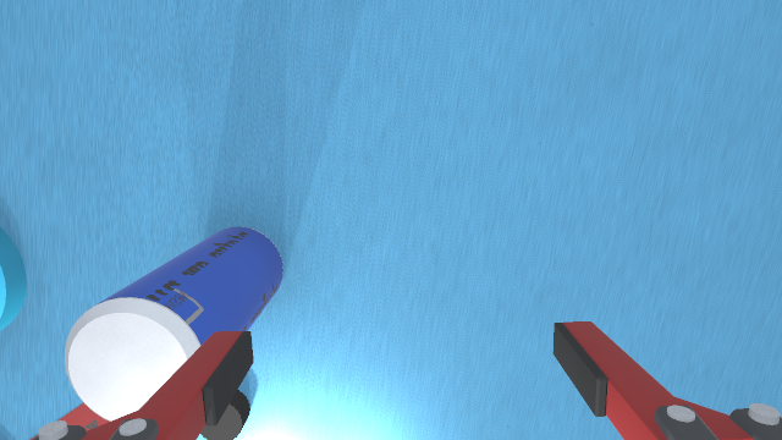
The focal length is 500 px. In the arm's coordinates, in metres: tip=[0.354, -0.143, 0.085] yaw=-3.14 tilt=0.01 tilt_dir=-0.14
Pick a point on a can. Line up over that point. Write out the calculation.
Can: at (169, 319)
Where the gripper would land: (402, 223)
Gap right in the picture ≈ -0.085 m
Gap up in the picture ≈ -0.006 m
Picture right, in the arm's axes = (cos(yaw), sin(yaw)) = (cos(-3.14), sin(-3.14)) = (-1.000, -0.002)
Picture up, in the arm's axes = (-sin(yaw), cos(yaw)) = (0.002, -1.000)
Move = gap right * picture right + gap up * picture up = -0.085 * (-1.000, -0.002) + (-0.006) * (0.002, -1.000) = (0.085, 0.006) m
Goal = tip + move = (0.354, -0.143) + (0.085, 0.006) = (0.439, -0.137) m
Distance to move = sqrt(0.085^2 + 0.006^2) = 0.085 m
Lined up before the move (within 0.02 m)? 0.085 >= 0.02, so no
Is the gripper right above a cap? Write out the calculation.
Cap: at (230, 419)
Where the gripper would land: (402, 223)
Gap right in the picture ≈ -0.112 m
Gap up in the picture ≈ -0.121 m
Picture right, in the arm's axes = (cos(yaw), sin(yaw)) = (cos(-3.14), sin(-3.14)) = (-1.000, -0.002)
Picture up, in the arm's axes = (-sin(yaw), cos(yaw)) = (0.002, -1.000)
Move = gap right * picture right + gap up * picture up = -0.112 * (-1.000, -0.002) + (-0.121) * (0.002, -1.000) = (0.112, 0.121) m
Goal = tip + move = (0.354, -0.143) + (0.112, 0.121) = (0.466, -0.022) m
Distance to move = sqrt(0.112^2 + 0.121^2) = 0.165 m
Lined up (within 0.02 m)? 0.165 >= 0.02, so no
